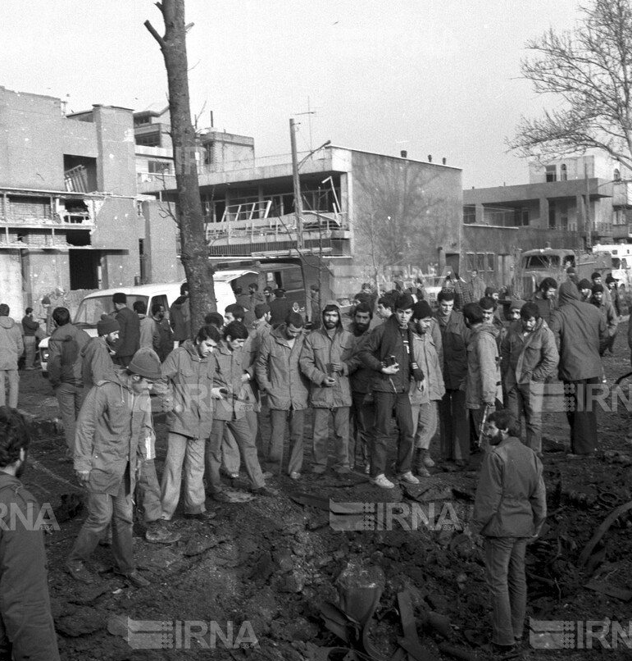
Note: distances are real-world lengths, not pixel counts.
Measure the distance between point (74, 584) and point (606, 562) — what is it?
5175mm

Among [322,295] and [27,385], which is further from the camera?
[322,295]

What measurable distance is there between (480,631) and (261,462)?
3.87 metres

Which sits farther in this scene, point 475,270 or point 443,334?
point 475,270

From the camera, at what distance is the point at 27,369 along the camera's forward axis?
22.3 meters

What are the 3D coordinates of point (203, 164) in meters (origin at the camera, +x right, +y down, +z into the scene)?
(-7.53, -11.12, 56.75)

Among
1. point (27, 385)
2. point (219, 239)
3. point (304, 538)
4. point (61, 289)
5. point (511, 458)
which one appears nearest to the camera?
point (511, 458)

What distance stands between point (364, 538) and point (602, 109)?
2492cm

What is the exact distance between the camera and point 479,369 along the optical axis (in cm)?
965

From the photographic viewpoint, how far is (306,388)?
9705 mm

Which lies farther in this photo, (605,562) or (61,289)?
(61,289)

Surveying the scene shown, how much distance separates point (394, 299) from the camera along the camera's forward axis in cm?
932

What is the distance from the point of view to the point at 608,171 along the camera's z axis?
2799 inches

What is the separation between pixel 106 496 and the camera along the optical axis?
684cm

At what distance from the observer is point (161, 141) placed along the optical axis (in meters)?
68.7

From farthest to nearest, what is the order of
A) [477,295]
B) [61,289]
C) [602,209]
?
[602,209]
[61,289]
[477,295]

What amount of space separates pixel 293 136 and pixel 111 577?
33508mm

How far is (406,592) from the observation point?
7903mm

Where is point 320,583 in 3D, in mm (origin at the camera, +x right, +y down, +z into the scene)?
(40, 2451, 8016)

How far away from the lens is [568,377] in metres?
10.1

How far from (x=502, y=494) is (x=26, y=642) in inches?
156

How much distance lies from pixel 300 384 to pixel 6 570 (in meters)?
6.14

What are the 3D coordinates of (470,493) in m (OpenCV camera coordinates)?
(1.75, 1.84, 9.36)
